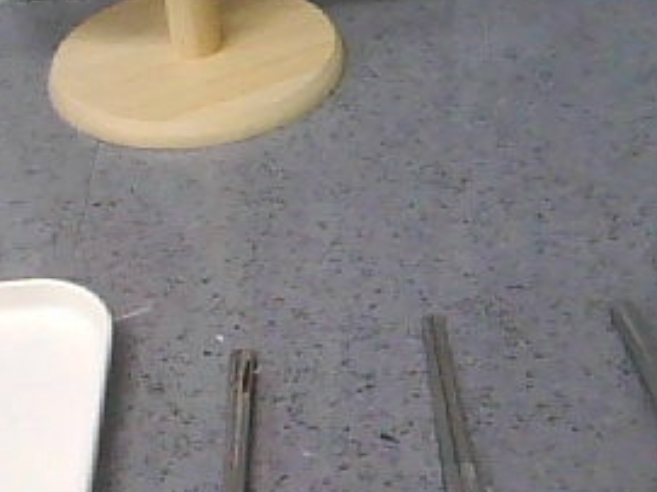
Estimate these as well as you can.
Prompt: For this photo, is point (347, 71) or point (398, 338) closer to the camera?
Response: Point (398, 338)

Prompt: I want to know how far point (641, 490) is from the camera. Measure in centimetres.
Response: Roughly 37.9 cm

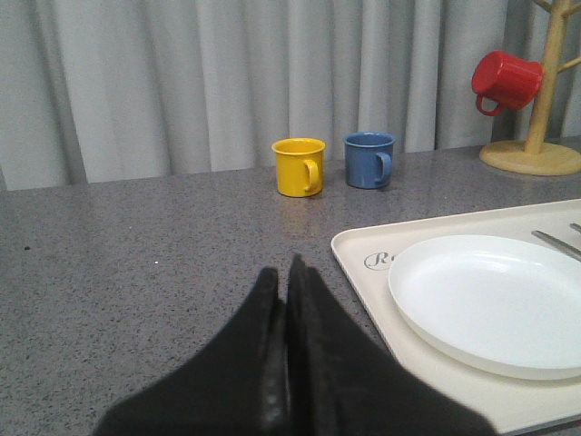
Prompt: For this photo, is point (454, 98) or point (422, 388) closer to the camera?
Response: Point (422, 388)

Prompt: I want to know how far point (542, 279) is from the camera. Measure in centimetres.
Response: Roughly 41.6 cm

